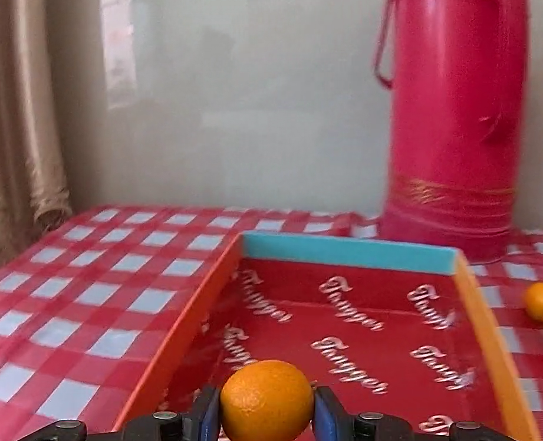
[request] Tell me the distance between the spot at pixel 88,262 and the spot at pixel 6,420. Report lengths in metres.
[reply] ~0.222m
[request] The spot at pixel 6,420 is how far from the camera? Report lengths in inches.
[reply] ~8.2in
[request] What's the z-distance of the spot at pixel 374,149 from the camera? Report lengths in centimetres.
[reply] ~54.3cm
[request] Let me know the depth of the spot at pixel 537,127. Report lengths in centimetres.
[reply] ~48.8cm
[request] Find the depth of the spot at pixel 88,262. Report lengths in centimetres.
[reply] ~41.7cm
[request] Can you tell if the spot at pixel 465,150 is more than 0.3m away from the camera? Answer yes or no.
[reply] yes
